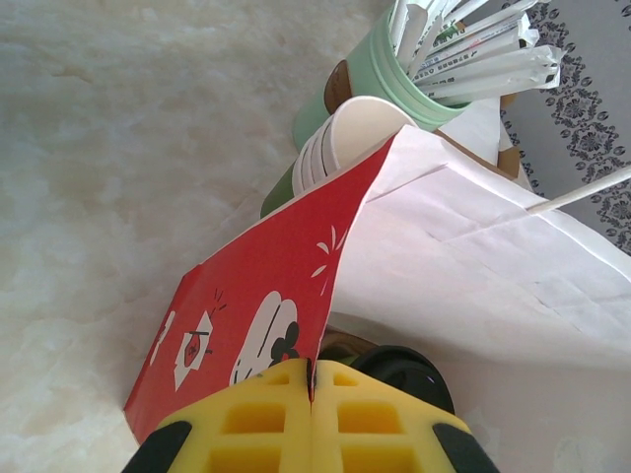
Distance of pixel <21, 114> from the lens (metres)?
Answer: 0.297 metres
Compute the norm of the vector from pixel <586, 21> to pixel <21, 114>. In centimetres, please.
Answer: 73.4 centimetres
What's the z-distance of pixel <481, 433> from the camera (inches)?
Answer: 10.0 inches
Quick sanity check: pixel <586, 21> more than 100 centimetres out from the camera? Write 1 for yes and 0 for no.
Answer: 0
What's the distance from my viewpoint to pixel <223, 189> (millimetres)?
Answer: 363 millimetres
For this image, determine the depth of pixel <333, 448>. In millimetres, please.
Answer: 57 millimetres
